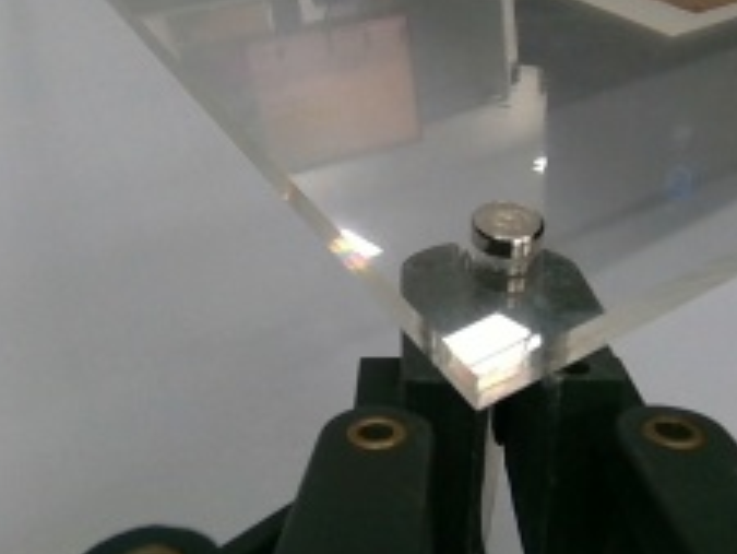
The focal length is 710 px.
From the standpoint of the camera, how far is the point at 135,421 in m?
0.13

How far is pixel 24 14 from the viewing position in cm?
19.7

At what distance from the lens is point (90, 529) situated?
11.8 cm

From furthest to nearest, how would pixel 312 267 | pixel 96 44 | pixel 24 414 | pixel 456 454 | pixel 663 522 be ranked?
pixel 96 44, pixel 312 267, pixel 24 414, pixel 456 454, pixel 663 522

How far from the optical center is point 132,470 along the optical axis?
0.408ft

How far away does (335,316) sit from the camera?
0.15m

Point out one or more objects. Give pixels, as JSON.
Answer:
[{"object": "stud cap", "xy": [509, 234]}]

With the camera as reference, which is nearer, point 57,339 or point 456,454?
point 456,454

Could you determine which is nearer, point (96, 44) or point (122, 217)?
point (122, 217)

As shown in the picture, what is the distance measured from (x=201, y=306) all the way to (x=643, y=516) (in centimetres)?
10.4

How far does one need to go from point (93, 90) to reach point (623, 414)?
158 mm

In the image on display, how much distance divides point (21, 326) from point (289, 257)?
0.177 ft

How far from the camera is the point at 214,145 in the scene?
0.17 meters

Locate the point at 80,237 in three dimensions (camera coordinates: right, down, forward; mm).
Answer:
(-61, -8, 153)

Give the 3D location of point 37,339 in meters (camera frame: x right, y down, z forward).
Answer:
(-0.063, 0.012, 0.138)

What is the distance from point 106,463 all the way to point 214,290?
0.04 metres

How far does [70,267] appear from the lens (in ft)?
0.49

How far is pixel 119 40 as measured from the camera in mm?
195
